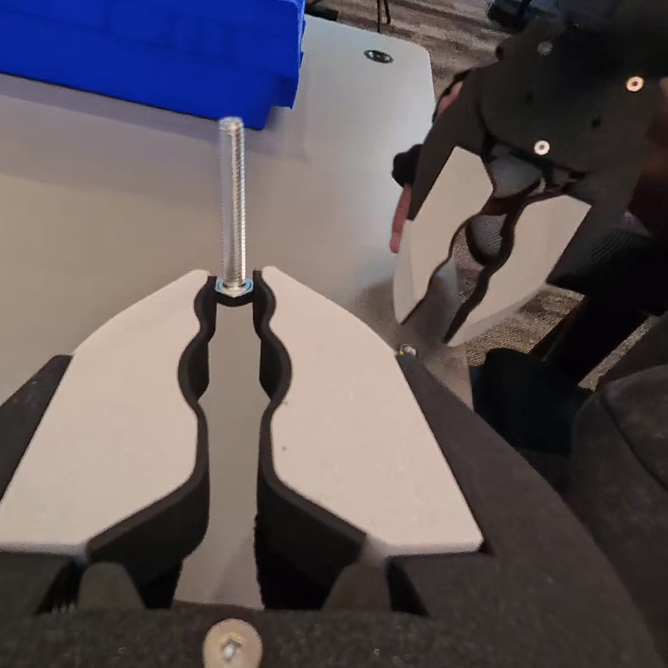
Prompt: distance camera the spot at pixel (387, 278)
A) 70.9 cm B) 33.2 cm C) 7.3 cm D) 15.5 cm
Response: B

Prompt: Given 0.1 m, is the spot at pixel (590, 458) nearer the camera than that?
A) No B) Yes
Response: A

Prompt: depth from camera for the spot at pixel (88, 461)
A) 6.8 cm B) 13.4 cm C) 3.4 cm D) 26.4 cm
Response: A

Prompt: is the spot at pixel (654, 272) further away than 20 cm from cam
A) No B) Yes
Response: B

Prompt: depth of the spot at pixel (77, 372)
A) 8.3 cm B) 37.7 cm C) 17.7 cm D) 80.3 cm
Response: A

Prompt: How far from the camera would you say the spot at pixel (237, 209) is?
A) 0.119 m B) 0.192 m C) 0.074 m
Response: A

